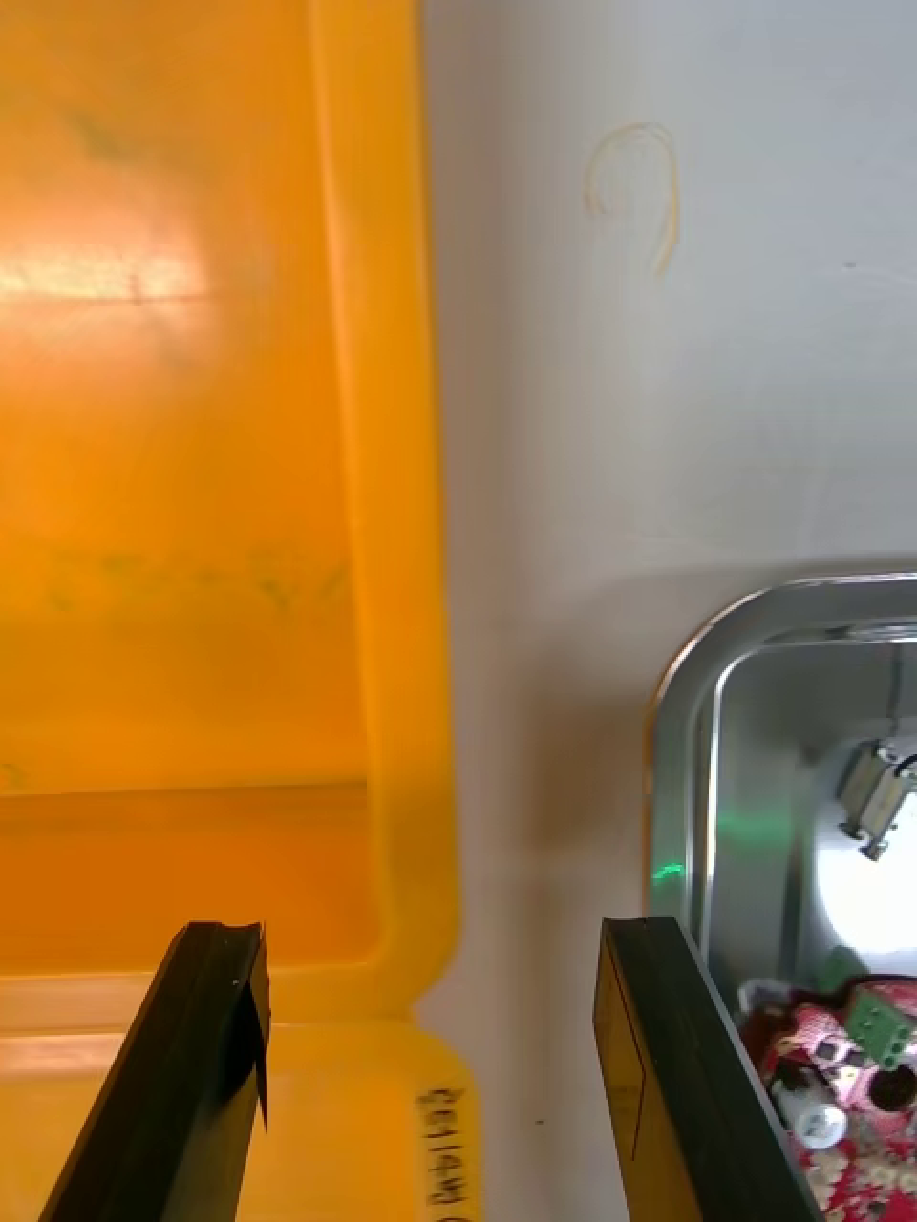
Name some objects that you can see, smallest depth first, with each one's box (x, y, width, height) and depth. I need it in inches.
- orange plastic tray: [0, 0, 478, 1222]; 8.2 in
- silver metal tray: [648, 573, 269, 435]; 8.4 in
- green terminal block: [844, 991, 73, 78]; 9.0 in

